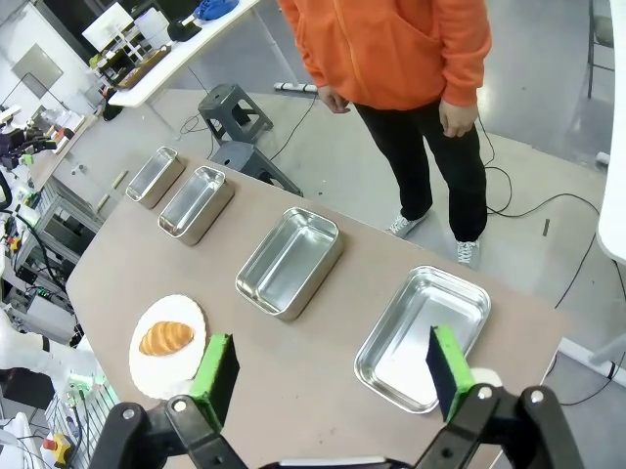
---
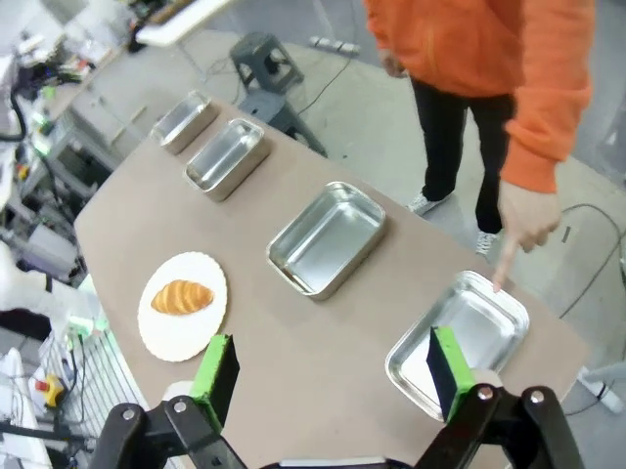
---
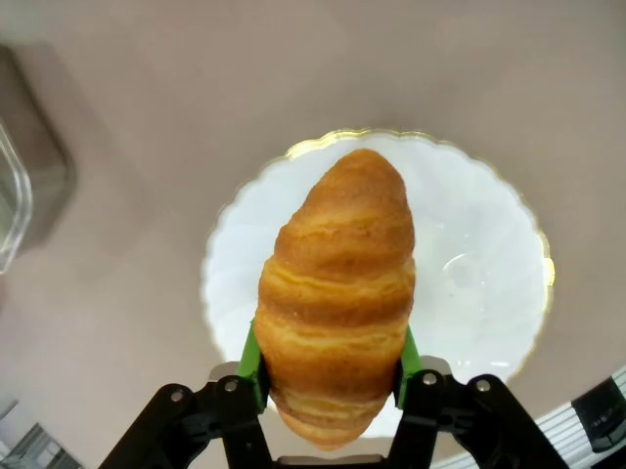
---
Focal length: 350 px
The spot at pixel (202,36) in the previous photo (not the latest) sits 3267 mm from the camera.
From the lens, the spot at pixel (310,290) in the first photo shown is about 564 mm away.
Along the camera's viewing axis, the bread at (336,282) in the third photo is 106 mm out.
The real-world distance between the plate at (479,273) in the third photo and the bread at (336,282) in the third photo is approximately 123 mm.
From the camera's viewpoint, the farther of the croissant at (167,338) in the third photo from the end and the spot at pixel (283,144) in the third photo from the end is the spot at pixel (283,144) in the third photo from the end.
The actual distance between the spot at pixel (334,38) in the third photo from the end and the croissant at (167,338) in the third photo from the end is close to 695 mm.
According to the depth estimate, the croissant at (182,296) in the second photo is 609 mm from the camera.
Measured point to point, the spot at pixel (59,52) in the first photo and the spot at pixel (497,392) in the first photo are 5933 mm apart.
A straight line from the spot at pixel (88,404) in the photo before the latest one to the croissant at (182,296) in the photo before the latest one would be 585 mm long.
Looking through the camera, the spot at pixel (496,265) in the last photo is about 185 mm away.
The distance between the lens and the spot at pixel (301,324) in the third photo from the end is 566 mm.
